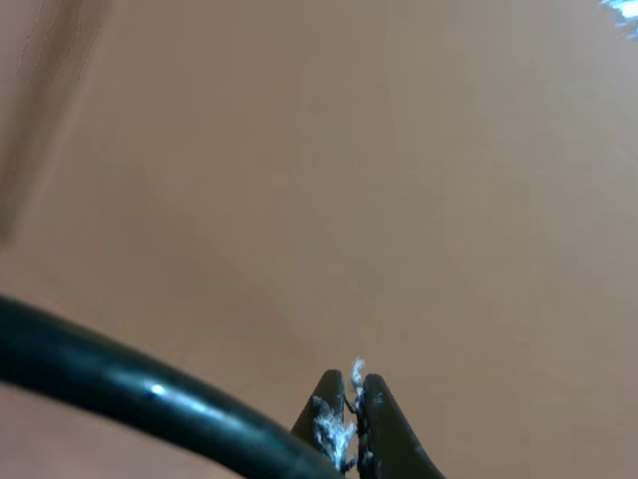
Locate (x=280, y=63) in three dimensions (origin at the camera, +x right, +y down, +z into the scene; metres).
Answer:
(-0.040, -0.186, 0.465)

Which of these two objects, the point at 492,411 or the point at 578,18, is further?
the point at 492,411

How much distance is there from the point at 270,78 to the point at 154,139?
0.590ft

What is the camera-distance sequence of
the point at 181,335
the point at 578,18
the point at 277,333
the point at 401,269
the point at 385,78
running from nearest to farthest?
the point at 578,18 → the point at 385,78 → the point at 401,269 → the point at 277,333 → the point at 181,335

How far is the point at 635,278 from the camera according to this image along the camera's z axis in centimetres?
40.1

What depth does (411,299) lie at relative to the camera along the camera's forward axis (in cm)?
50.6

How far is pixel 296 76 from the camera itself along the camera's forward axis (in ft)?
1.523

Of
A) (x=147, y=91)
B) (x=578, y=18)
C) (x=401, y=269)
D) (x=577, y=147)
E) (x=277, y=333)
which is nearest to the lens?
(x=578, y=18)

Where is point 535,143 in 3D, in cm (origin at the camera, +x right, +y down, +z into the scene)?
(20.5, -9.1, 39.2)

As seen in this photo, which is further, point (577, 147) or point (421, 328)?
point (421, 328)

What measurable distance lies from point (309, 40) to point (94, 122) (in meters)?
0.314

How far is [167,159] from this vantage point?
56.2cm

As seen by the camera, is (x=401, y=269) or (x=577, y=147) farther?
(x=401, y=269)

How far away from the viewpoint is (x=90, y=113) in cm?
58.0

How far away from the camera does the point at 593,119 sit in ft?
1.200

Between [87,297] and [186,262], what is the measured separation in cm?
21.8

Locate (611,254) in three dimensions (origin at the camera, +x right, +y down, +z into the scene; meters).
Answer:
(0.290, 0.015, 0.402)

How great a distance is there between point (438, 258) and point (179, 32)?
380mm

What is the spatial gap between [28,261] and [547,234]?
734mm

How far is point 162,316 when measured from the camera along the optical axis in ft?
2.209

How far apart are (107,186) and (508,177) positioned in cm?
51.2

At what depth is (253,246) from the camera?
563 mm

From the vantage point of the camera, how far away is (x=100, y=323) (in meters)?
0.705
